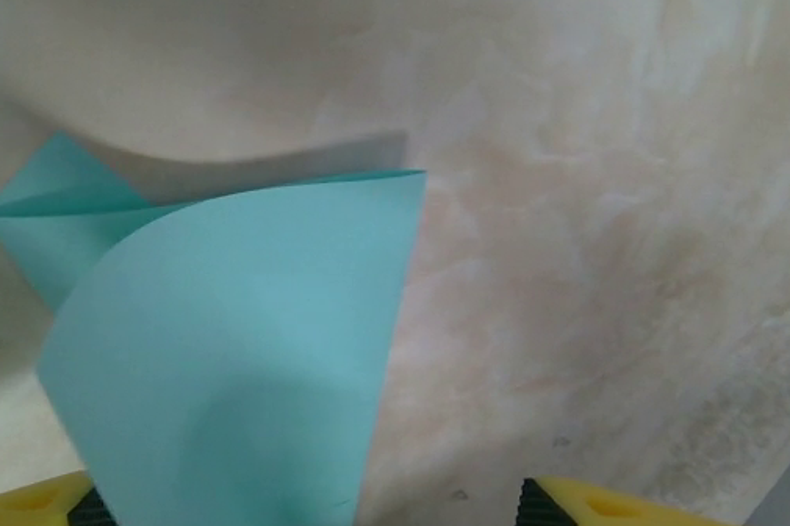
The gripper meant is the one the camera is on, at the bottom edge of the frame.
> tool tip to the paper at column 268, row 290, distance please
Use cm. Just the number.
3.7
